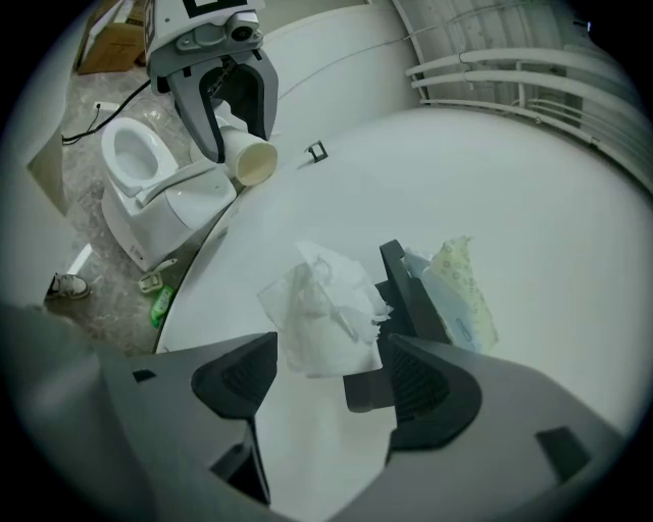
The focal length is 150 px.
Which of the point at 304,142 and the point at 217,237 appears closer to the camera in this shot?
the point at 217,237

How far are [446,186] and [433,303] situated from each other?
36.2cm

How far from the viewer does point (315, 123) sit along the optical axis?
1522mm

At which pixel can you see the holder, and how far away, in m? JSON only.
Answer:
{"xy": [403, 285], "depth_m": 0.130}

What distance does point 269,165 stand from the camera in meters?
0.126

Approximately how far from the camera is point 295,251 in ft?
1.318

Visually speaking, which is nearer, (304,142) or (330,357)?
(330,357)

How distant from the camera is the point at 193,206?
0.413 metres

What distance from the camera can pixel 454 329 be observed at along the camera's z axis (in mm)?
82

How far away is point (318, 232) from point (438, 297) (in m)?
0.340

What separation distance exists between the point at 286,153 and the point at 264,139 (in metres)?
2.025

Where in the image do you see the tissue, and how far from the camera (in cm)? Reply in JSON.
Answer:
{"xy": [320, 312], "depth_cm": 12.0}

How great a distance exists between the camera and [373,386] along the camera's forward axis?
0.509 feet

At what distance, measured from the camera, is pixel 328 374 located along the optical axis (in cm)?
10.1

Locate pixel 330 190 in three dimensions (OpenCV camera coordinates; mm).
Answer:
(6, -256, 551)

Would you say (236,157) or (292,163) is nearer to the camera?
(236,157)

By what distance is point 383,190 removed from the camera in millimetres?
405

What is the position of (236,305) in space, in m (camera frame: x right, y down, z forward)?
(-0.247, 0.127, 0.369)

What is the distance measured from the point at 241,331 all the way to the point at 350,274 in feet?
1.021
